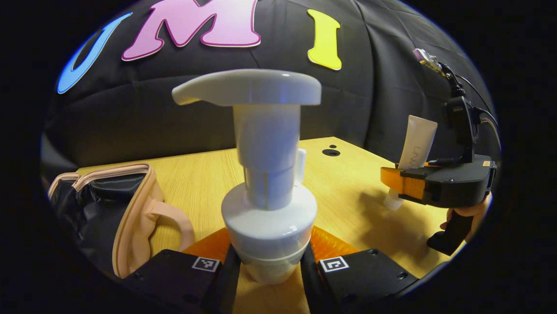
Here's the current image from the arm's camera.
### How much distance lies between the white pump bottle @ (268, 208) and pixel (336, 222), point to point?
around 17.8 cm

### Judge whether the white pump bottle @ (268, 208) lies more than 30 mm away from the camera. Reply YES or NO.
YES

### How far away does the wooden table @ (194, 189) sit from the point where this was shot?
around 26.9 cm

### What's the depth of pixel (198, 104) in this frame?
around 33.0 cm

